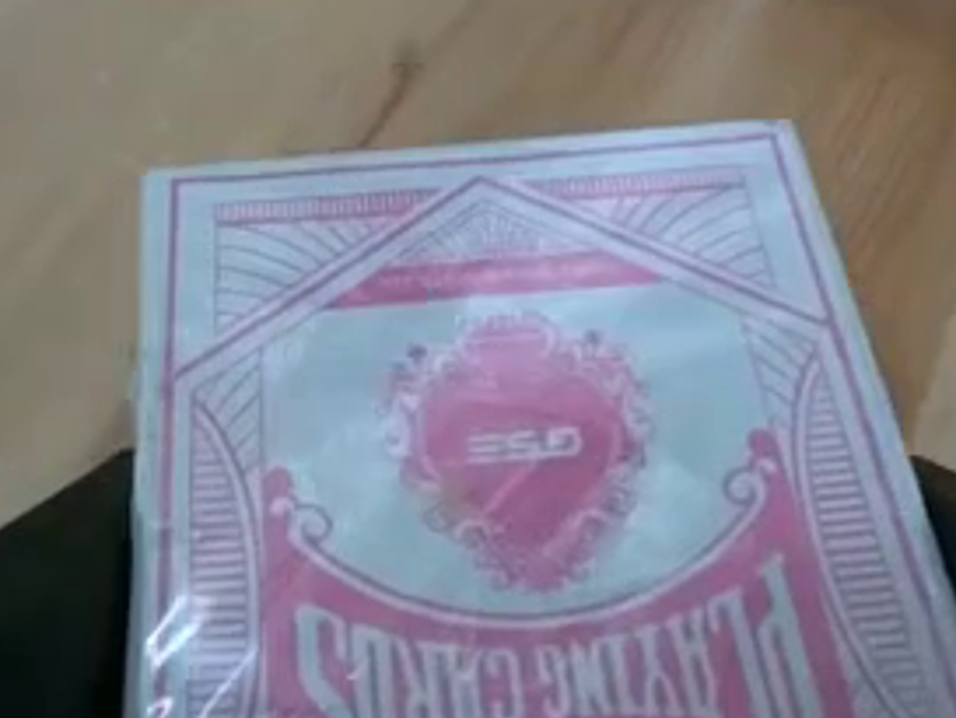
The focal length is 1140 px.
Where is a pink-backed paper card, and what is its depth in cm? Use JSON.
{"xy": [555, 684], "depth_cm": 8.1}
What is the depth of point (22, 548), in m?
0.081
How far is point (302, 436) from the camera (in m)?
0.094
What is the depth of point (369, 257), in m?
0.106
